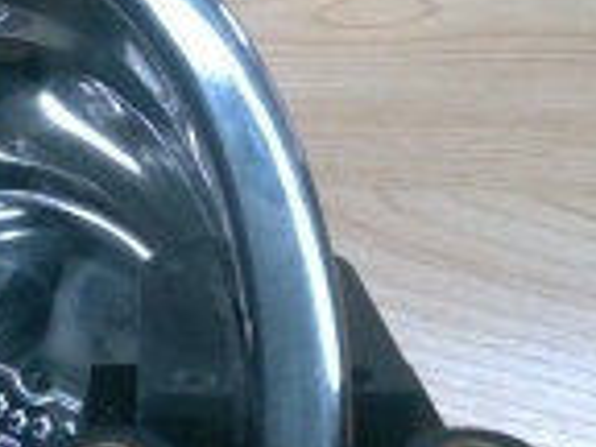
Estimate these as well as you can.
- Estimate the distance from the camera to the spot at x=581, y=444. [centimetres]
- 16.3 cm
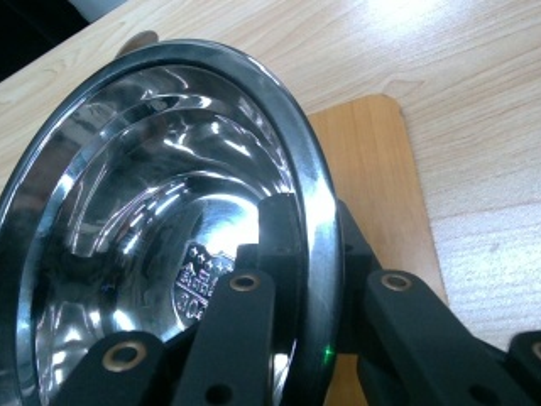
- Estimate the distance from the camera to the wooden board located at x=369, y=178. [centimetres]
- 15.2 cm
